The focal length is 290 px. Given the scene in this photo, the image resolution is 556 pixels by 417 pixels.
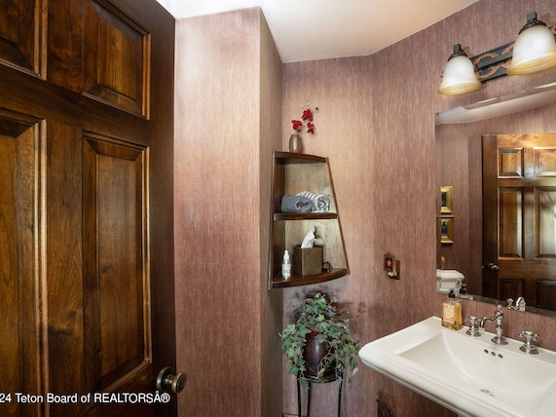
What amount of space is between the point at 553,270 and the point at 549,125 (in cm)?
56

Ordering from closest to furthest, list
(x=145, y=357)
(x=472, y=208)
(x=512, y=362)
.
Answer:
1. (x=145, y=357)
2. (x=512, y=362)
3. (x=472, y=208)

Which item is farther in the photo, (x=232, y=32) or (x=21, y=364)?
(x=232, y=32)

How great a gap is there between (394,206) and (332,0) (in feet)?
3.45

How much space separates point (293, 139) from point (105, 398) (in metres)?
1.45

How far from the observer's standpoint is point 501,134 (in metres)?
1.22

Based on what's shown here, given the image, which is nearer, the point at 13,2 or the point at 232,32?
the point at 13,2

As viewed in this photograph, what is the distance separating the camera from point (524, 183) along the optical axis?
115cm

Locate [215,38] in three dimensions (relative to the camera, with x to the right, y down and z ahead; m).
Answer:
(-0.28, -0.77, 1.32)

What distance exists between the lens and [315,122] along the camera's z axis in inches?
71.6

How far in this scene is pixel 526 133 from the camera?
1.15 meters

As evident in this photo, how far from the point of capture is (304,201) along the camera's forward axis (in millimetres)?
1551

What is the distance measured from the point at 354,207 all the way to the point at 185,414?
1.38 meters

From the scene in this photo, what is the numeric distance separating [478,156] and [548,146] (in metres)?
0.25

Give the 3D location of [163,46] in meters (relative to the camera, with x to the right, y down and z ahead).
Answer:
(-0.36, -0.51, 0.92)

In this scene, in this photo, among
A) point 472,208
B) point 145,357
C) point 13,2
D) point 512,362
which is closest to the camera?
point 13,2

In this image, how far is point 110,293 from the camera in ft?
2.40

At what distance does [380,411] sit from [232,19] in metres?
2.13

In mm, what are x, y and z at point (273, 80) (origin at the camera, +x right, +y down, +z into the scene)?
(-25, -697, 1584)

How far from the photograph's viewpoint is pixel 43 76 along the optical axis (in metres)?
0.59

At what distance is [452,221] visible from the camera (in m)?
1.37

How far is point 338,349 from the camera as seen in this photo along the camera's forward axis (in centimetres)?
150

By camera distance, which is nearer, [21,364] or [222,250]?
[21,364]
